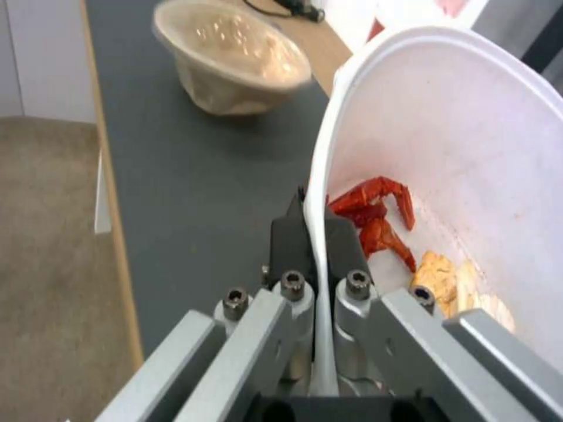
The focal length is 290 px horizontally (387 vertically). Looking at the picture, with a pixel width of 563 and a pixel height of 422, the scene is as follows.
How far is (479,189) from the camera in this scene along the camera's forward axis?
0.218 meters

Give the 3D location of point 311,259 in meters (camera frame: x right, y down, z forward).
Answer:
(0.011, 0.014, 0.106)

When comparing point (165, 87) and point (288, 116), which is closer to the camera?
point (165, 87)

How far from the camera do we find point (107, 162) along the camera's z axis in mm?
283

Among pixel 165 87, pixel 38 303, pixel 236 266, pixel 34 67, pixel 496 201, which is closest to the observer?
pixel 496 201

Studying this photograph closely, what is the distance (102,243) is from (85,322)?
23.0cm

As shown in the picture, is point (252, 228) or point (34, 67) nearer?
point (252, 228)

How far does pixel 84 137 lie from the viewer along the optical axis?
48.84 inches

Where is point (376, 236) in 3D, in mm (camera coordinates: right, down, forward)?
(68, 14, 206)

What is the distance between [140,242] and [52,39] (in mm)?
1193

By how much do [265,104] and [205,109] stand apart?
7.6 cm

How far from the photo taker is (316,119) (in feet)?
1.648

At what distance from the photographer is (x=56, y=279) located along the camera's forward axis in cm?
90.1

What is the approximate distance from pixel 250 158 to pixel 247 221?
0.088 meters

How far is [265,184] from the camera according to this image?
358 mm

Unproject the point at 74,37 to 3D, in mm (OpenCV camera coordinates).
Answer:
(-798, -498, 1085)

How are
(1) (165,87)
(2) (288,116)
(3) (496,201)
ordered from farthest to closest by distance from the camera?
(2) (288,116) → (1) (165,87) → (3) (496,201)

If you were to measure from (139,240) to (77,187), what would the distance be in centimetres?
108.3

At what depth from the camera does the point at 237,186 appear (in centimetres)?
33.8

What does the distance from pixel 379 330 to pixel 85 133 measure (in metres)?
1.507

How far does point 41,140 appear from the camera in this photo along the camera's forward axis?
3.754 ft

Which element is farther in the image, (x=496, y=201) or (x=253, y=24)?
(x=253, y=24)

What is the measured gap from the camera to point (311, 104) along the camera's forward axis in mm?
529
